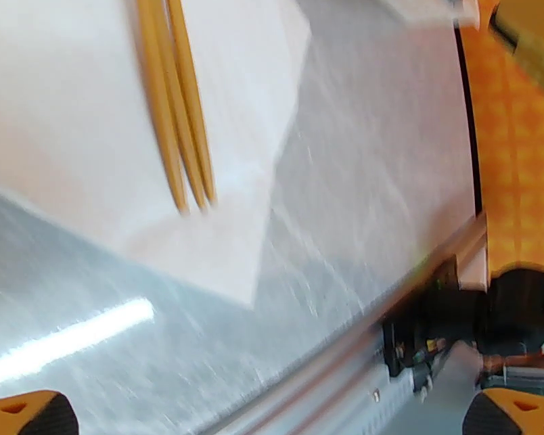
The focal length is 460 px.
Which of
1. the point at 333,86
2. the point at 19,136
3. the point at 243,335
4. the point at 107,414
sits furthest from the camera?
the point at 333,86

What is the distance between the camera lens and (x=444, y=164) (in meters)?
0.519

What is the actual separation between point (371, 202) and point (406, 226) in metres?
0.075

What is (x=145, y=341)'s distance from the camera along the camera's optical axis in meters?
0.204

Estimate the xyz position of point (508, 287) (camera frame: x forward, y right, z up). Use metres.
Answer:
(0.384, 0.224, -0.069)

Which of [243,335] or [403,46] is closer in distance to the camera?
[243,335]

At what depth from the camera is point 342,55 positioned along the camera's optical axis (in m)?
0.338

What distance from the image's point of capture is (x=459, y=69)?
0.592 m

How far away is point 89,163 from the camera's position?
17.9 cm

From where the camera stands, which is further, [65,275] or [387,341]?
[387,341]

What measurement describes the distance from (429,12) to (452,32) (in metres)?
0.227

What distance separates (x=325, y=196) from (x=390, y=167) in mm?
111

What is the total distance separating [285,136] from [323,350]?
0.508 ft

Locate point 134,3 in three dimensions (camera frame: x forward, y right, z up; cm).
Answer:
(19.1, -6.5, 10.1)

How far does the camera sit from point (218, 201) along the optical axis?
0.238 m

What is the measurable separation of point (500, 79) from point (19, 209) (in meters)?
0.696

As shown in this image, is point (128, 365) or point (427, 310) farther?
point (427, 310)

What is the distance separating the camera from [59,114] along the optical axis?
0.166 metres

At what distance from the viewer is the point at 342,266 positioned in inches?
13.22

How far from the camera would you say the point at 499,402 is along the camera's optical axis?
0.081 m

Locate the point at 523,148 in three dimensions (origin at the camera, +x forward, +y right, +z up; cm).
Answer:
(63.3, 40.1, 10.3)

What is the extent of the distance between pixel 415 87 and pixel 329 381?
308mm

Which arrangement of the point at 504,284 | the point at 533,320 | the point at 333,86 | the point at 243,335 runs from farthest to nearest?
the point at 504,284 > the point at 533,320 > the point at 333,86 > the point at 243,335
